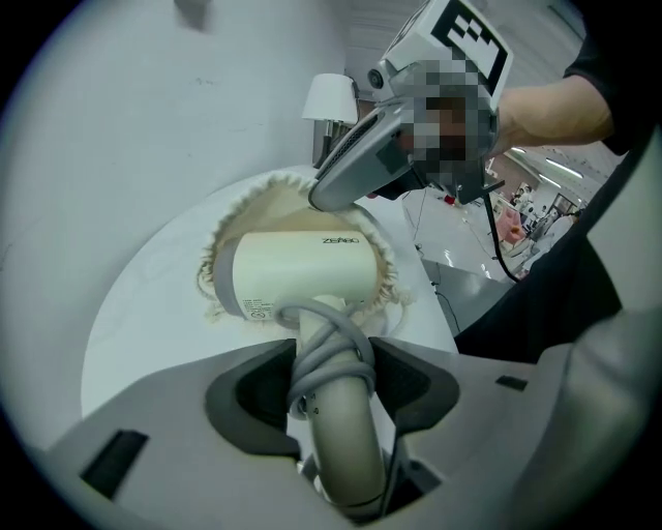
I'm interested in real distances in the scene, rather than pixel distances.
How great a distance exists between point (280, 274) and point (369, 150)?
9.6 centimetres

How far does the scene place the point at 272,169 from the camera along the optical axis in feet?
2.03

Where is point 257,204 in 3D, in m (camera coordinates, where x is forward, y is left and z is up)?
(0.115, 0.060, 0.049)

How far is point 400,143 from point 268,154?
69.2 centimetres

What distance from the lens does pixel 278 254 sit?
100 mm

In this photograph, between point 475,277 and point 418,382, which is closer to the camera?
point 418,382

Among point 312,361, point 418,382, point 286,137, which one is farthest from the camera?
point 286,137

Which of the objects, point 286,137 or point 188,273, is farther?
point 286,137

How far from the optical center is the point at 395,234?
0.991 ft

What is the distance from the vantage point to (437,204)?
2.83 metres

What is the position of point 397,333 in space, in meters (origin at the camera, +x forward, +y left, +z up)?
(0.161, -0.076, -0.078)

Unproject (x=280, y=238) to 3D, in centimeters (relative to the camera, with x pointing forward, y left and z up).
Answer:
(10.5, 3.5, 1.8)

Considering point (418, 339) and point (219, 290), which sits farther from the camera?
point (418, 339)

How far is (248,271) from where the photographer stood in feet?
0.31

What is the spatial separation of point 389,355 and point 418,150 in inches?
5.00

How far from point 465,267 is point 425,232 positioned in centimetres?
71.9

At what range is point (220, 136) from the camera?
0.31m

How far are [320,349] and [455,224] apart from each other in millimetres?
3244

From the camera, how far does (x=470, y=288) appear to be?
1.22 meters

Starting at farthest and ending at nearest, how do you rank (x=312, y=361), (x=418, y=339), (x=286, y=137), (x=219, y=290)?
(x=286, y=137), (x=418, y=339), (x=219, y=290), (x=312, y=361)

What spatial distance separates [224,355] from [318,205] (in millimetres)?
116

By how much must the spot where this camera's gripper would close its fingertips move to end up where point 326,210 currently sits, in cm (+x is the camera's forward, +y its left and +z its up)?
(1.5, 1.2, 9.8)

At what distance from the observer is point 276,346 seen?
79mm

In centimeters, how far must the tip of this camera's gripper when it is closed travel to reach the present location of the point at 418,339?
11.1

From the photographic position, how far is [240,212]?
0.364 ft

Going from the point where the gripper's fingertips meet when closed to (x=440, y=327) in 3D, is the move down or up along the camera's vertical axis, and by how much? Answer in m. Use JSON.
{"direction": "down", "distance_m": 0.027}

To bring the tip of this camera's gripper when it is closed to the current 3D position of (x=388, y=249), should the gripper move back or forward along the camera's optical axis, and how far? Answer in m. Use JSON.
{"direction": "forward", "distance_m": 0.020}
